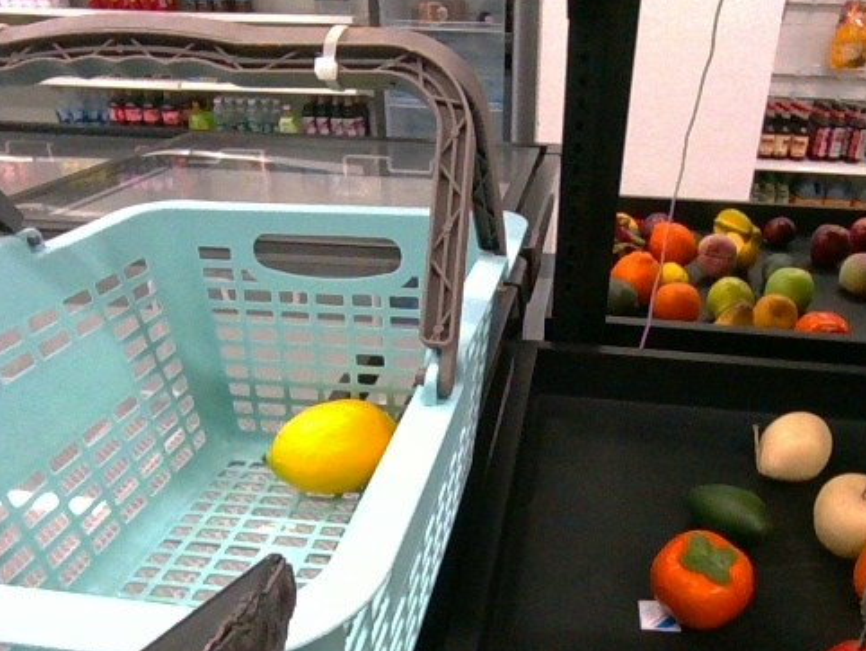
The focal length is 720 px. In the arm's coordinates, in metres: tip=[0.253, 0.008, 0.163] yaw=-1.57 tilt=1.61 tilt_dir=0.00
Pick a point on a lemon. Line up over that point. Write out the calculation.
Lemon: at (331, 443)
Where the gripper would land: below the picture
Error right in the picture ≈ -0.125 m
Error up in the picture ≈ 0.344 m
Picture right, in the arm's axes = (cos(yaw), sin(yaw)) = (cos(-1.57), sin(-1.57)) = (0.001, -1.000)
Picture up, in the arm's axes = (-sin(yaw), cos(yaw)) = (1.000, 0.001)
Move = error right × picture right + error up × picture up = -0.125 × (0.001, -1.000) + 0.344 × (1.000, 0.001) = (0.344, 0.125) m
Target = tip + move = (0.253, 0.008) + (0.344, 0.125) = (0.597, 0.133) m
Distance to move = √(0.344² + 0.125²) = 0.366 m
Already lined up (within 0.02 m)? 0.366 ≥ 0.02, so no
